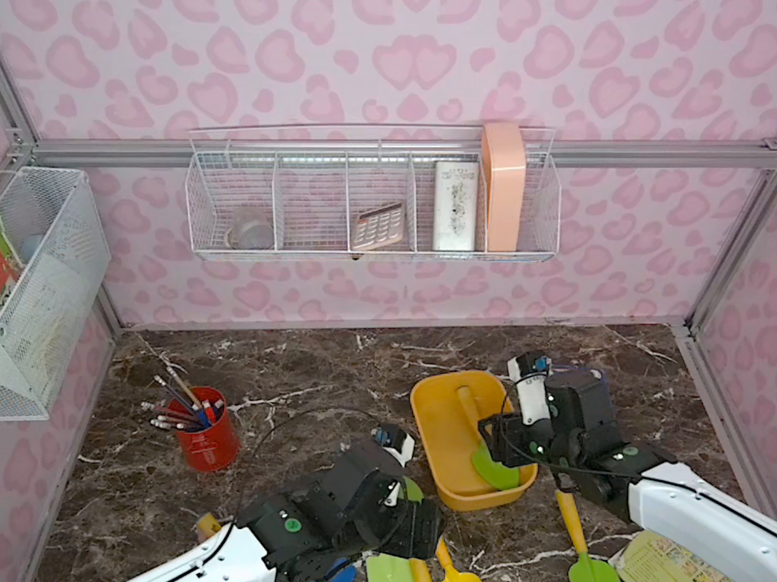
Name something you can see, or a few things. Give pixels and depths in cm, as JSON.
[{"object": "red pen cup", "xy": [212, 448], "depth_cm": 96.5}, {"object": "small brown palette", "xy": [379, 226], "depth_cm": 96.1}, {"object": "pink case", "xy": [503, 142], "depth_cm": 83.9}, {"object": "round glass jar", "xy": [251, 234], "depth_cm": 94.4}, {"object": "white box in shelf", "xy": [454, 181], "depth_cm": 93.6}]
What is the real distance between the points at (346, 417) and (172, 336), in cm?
41.4
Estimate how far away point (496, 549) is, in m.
0.931
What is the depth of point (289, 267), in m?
1.169
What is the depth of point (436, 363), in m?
1.171
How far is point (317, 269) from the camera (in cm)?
117.1
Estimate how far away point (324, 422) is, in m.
1.091
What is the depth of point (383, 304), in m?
1.247
